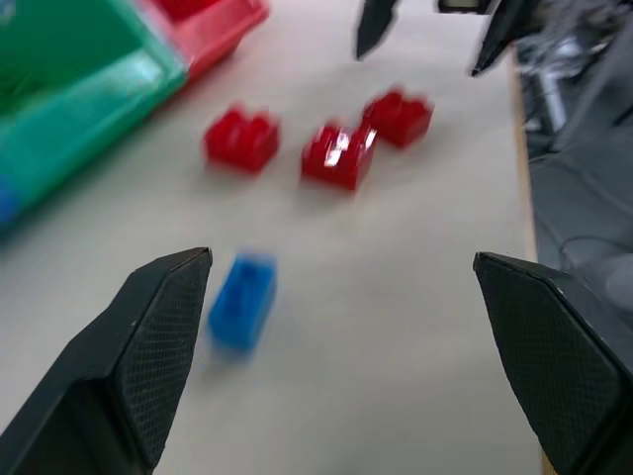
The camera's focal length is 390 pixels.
what is distance of the blue block @ column 242, row 303 to the camera Answer: 141 millimetres
What's the distance from my viewpoint to point column 497, row 313? Answer: 90 millimetres
What is the distance between the camera and point column 136, row 294? Answer: 70 millimetres
